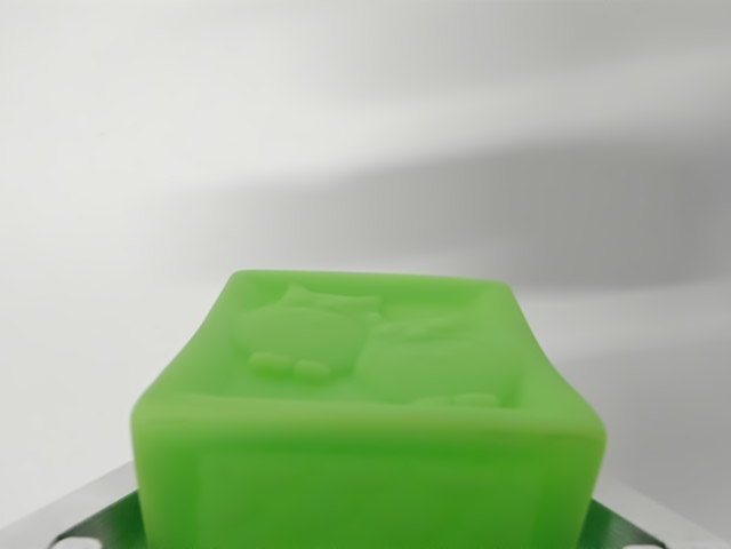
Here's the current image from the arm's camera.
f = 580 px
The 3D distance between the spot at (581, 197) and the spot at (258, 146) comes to 0.128m.
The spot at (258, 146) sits 0.224m from the camera.
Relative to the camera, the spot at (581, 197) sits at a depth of 0.230m.
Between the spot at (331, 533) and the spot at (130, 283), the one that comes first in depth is the spot at (331, 533).
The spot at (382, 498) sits 0.074m from the camera.
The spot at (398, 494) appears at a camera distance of 0.074m.
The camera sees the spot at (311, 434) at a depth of 0.070m.
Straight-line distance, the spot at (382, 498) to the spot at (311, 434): 0.013m.
